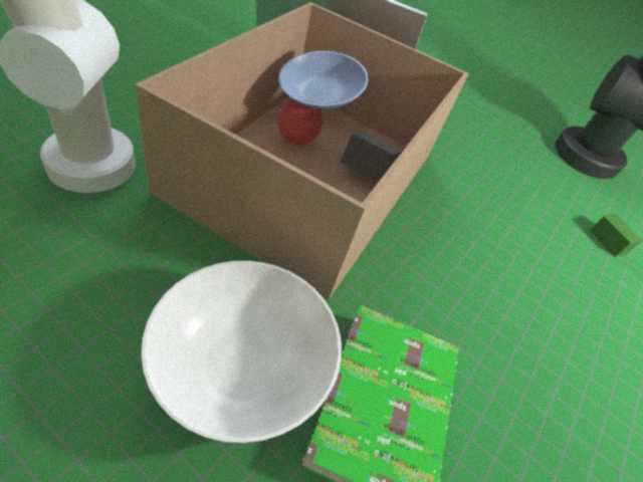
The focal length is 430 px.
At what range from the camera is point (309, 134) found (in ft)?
2.313

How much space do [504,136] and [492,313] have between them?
19.25 inches

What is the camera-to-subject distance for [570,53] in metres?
1.339

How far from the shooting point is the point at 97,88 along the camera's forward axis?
0.522 metres

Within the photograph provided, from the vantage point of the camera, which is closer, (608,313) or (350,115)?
(608,313)

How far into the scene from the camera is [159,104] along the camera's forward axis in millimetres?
487

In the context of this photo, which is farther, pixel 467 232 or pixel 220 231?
pixel 467 232

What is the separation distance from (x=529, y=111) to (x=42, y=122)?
3.297 feet

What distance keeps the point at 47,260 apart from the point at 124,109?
32.1cm

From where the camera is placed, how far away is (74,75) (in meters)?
0.462

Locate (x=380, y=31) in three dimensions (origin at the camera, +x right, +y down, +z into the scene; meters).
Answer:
(0.106, -0.379, 0.774)

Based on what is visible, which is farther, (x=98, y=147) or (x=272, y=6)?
(x=272, y=6)

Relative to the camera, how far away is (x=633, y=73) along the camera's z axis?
0.771 metres

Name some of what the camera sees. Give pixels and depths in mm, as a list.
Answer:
- block (615, 235): 725 mm
- bowl (241, 351): 481 mm

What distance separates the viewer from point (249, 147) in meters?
0.457

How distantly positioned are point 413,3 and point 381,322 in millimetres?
1203

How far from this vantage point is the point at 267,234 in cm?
53.4

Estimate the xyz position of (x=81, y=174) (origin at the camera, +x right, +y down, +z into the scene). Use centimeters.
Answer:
(-31.6, -8.8, 56.3)
